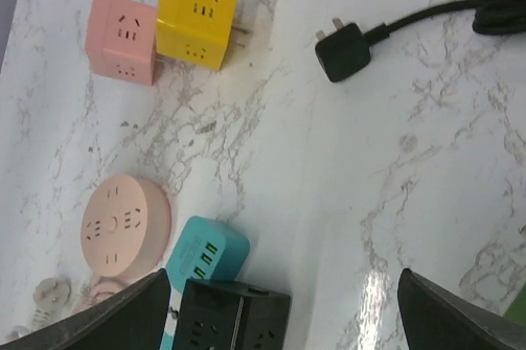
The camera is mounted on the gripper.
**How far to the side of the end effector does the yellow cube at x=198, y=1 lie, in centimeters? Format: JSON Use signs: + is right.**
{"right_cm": -6.9}

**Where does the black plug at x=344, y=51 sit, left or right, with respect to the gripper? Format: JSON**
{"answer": "right"}

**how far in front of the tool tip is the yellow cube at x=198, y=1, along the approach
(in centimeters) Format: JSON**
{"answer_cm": 27.0}

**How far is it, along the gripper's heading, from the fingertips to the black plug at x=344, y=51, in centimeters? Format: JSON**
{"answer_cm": 19.6}

